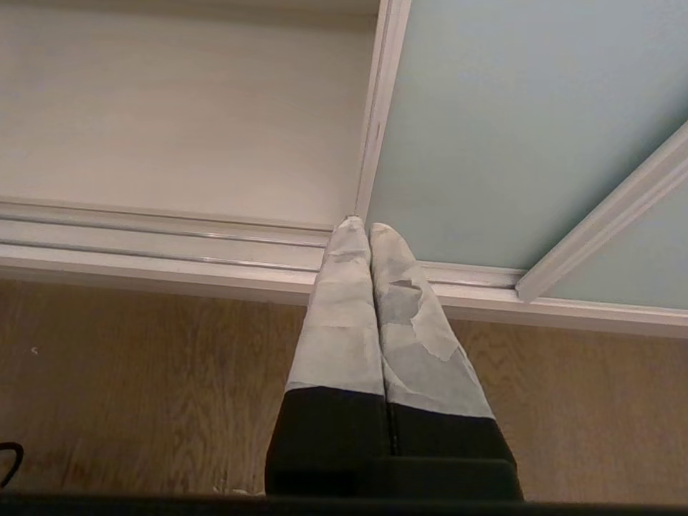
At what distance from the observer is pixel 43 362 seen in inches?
25.25

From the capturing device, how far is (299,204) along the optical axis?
71.3 centimetres

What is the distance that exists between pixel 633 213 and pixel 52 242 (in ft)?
2.502

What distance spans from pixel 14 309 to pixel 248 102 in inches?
19.23

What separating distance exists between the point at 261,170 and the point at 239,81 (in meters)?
0.182

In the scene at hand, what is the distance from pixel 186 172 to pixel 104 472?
0.442 m

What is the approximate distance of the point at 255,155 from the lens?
29.10 inches

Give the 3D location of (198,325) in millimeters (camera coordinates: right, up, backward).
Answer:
(-218, -101, -681)

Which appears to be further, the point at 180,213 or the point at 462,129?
the point at 180,213

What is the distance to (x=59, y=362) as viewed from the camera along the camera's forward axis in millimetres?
642

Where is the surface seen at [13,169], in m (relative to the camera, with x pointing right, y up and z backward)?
(-0.518, 0.139, -0.697)

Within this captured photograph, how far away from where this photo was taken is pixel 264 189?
28.23 inches

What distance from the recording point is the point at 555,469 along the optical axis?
687mm

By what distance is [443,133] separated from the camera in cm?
46.6

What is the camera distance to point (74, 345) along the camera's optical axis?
2.147ft

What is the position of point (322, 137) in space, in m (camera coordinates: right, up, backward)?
(-0.037, 0.199, -0.762)

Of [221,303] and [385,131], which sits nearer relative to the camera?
[385,131]

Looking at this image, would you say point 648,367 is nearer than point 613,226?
No

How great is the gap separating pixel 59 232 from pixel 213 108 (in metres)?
0.312

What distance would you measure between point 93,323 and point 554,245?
68.1 cm

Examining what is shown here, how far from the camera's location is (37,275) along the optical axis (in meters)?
0.684
